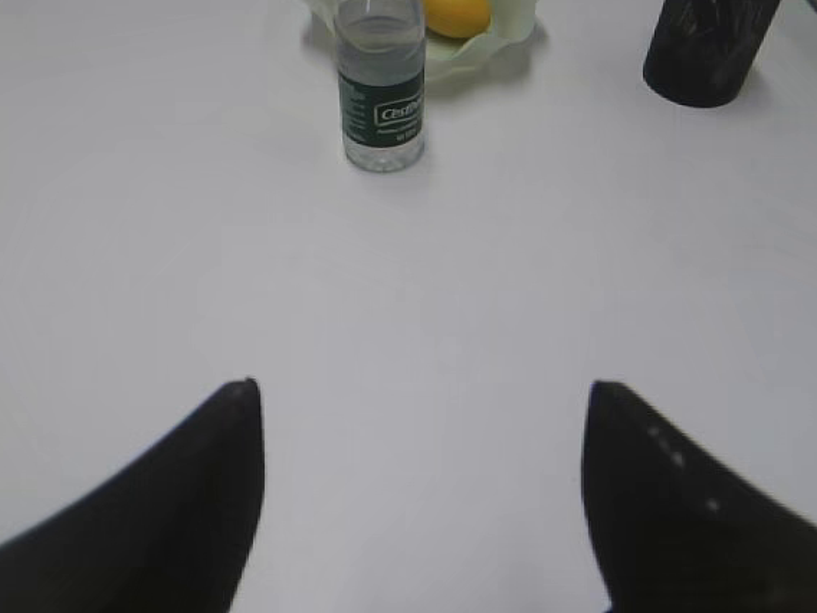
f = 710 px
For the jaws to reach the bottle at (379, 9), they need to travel 2.1 cm to the left, 5.4 cm up and 34.5 cm forward.
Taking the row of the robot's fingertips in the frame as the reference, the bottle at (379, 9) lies above it.
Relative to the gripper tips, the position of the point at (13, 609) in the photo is lower.
